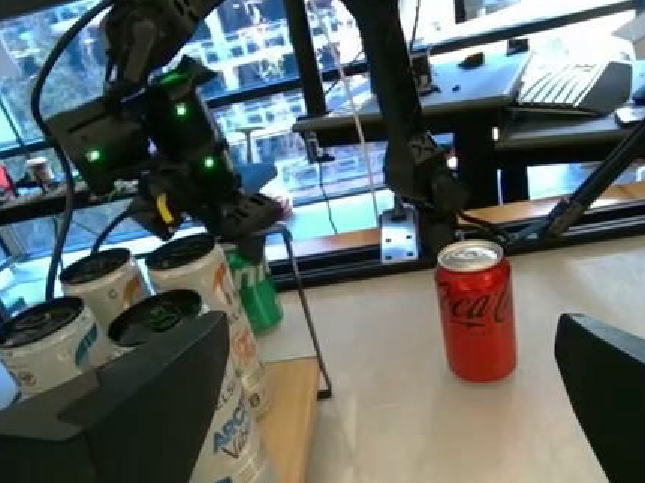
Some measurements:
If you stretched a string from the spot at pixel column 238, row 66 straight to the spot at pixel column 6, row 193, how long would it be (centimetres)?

Somewhere around 160.7 cm.

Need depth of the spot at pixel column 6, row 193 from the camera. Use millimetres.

2172 mm or so.

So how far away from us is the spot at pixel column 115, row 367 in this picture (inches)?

It's 3.1 in away.

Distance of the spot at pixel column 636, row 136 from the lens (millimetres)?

That's 553 mm.

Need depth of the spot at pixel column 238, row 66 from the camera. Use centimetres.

Around 317.0 cm.

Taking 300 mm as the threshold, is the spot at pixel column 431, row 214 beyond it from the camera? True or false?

True.

